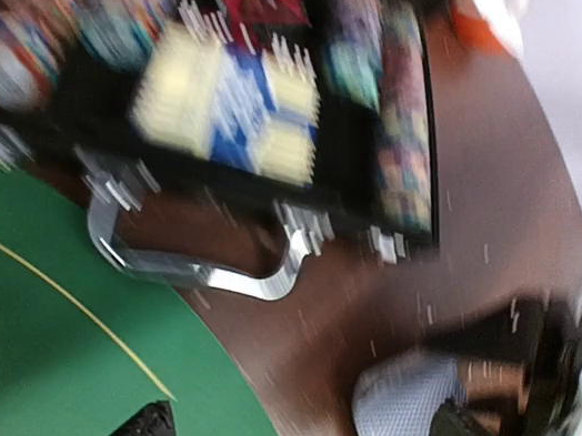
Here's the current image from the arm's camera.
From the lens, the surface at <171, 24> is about 17.4cm away.
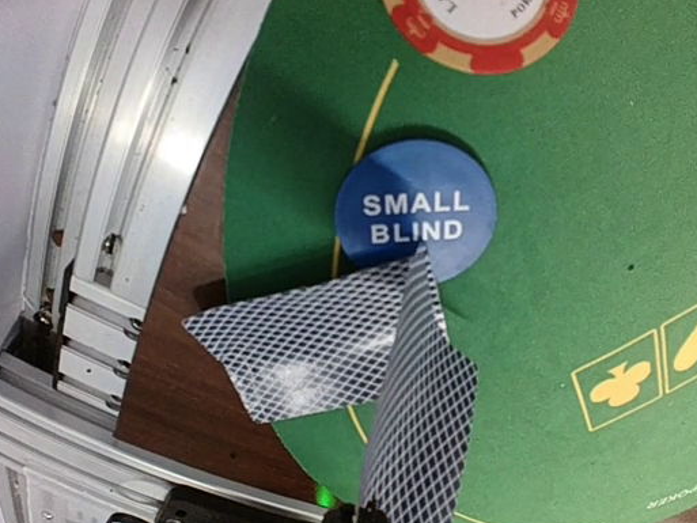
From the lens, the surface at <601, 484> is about 23.3cm away.
